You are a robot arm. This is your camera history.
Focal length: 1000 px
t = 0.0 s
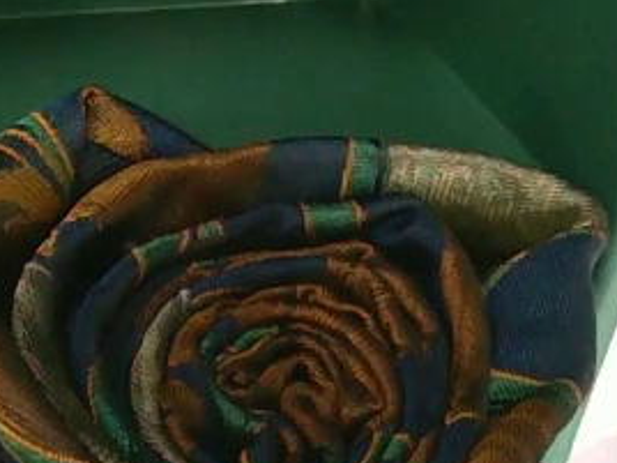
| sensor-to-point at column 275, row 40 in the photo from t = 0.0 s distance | 18.2cm |
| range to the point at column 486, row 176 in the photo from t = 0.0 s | 11.9cm |
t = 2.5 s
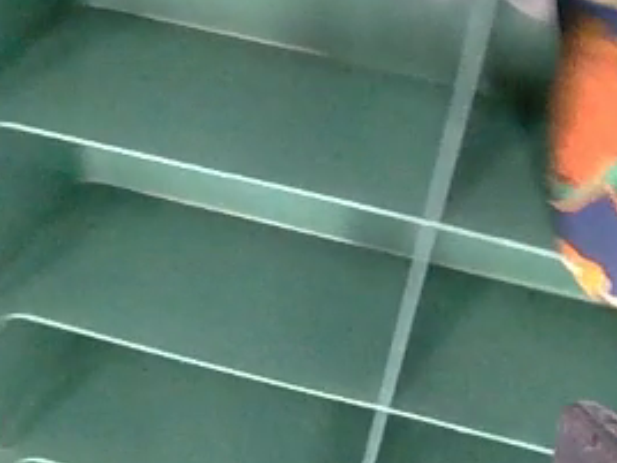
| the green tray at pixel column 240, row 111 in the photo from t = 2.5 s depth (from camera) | 24.5cm |
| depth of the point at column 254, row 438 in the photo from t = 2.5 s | 31.0cm |
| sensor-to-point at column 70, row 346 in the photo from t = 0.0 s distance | 10.2cm |
